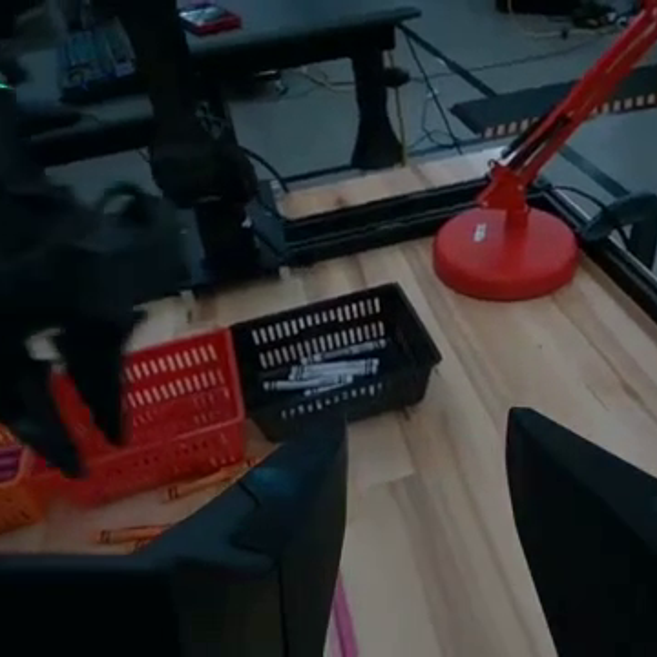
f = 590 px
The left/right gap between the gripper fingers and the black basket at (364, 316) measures two centimetres left.
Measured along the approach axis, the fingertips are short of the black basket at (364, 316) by forty-one centimetres.
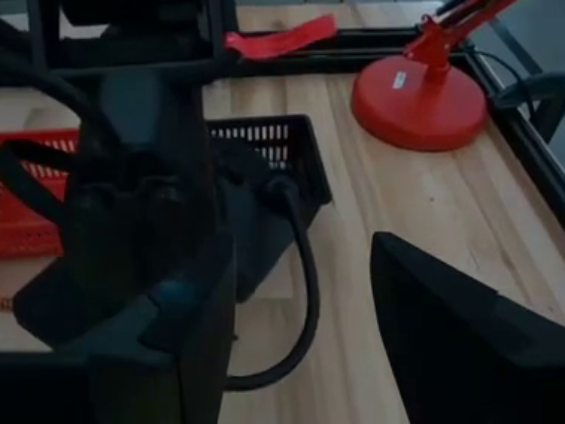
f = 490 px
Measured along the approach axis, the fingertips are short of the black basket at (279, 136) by thirty-six centimetres.
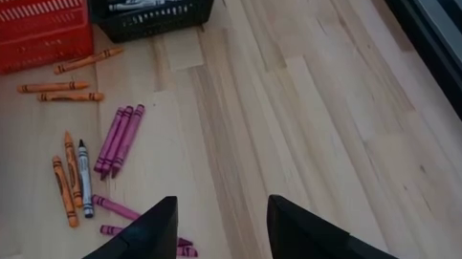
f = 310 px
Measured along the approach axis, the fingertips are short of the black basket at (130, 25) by thirty-one centimetres.
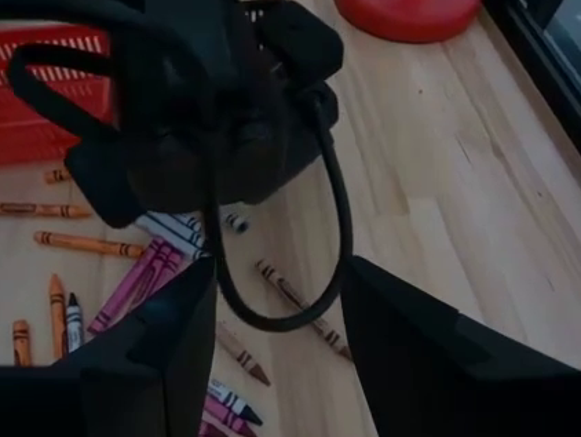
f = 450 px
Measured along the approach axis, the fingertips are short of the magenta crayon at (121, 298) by sixteen centimetres.
